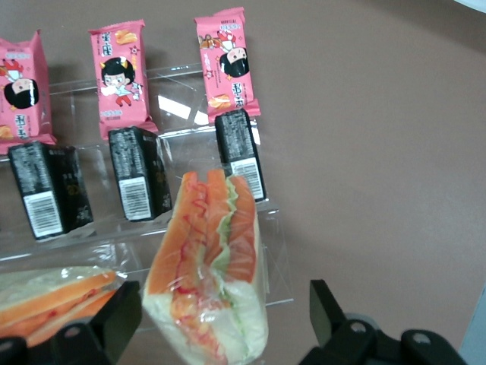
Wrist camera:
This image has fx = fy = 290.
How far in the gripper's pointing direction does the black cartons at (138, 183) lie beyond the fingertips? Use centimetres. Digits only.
7.3

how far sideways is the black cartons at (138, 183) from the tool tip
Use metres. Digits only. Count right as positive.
-0.073

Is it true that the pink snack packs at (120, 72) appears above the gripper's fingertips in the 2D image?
yes

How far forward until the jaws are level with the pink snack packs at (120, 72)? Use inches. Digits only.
6.2

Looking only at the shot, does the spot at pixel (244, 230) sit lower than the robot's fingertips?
no

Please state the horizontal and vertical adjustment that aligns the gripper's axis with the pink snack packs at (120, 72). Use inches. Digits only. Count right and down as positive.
(-4.7, -5.7)

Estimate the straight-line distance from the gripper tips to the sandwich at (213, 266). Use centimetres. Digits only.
3.4

